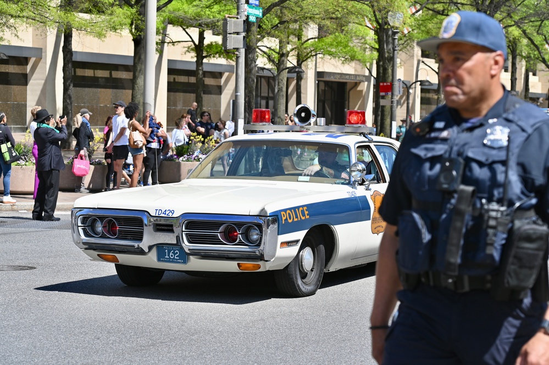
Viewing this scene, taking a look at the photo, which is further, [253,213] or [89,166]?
[89,166]

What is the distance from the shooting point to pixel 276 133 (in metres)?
9.34

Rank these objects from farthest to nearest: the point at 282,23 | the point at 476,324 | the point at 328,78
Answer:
1. the point at 328,78
2. the point at 282,23
3. the point at 476,324

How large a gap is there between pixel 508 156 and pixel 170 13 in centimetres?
3131

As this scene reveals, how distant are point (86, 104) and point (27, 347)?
125 feet

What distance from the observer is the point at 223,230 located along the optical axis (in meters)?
7.39

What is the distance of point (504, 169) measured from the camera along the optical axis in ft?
9.39

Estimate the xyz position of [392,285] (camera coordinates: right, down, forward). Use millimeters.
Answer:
(419, 368, 3164)

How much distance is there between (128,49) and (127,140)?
27.7 metres

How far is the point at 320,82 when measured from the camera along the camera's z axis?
59562 mm

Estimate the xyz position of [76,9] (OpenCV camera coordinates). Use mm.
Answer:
(-5966, -5222, 26688)

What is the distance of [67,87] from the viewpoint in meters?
31.8

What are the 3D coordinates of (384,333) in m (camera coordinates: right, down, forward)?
(0.39, 0.54, 3.15)

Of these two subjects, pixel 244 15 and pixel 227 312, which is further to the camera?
pixel 244 15

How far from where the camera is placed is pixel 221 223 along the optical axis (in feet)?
24.2

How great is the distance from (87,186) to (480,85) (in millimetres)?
16576

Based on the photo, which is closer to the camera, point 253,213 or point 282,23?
point 253,213

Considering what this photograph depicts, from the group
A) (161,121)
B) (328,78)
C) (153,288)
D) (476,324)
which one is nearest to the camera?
(476,324)

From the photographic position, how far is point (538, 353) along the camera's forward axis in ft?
9.36

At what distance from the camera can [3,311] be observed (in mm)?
7215

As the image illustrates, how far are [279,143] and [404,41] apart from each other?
36.5m

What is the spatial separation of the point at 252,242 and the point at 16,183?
11.4 metres

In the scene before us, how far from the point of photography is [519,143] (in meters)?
2.90
